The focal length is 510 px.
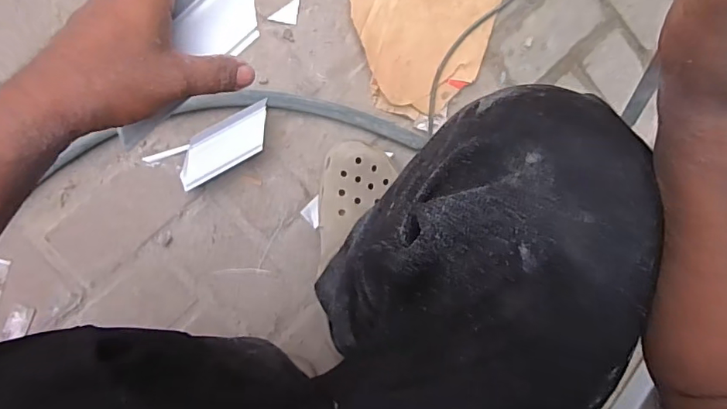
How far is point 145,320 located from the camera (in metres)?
0.692

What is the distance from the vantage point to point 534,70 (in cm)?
76.3

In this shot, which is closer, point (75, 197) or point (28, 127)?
point (28, 127)

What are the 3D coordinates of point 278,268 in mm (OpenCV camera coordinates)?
(-121, 90, 727)

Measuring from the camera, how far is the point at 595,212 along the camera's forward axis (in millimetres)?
268

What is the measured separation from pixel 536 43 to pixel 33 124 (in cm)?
68.8

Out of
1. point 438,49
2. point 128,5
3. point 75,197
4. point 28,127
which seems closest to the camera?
point 28,127

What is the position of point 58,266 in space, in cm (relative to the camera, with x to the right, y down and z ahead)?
(-39.6, 8.0, 65.7)

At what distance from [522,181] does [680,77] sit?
0.086m

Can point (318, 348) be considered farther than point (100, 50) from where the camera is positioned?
Yes

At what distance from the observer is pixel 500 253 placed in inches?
11.58

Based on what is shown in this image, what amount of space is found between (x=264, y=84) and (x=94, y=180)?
0.846ft

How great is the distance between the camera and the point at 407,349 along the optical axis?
37.8 cm

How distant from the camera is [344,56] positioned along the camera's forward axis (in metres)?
0.713

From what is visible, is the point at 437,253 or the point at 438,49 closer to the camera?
the point at 437,253

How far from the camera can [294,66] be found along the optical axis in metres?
0.710

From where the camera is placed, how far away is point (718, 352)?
0.311m

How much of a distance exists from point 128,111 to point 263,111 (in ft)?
1.235

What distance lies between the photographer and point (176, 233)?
690mm

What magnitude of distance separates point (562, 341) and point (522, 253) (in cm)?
7.5

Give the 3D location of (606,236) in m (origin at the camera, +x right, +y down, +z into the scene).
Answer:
(0.127, 0.017, 0.273)

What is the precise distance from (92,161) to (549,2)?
68.5cm

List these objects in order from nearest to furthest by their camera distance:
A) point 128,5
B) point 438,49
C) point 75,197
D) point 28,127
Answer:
point 28,127, point 128,5, point 75,197, point 438,49
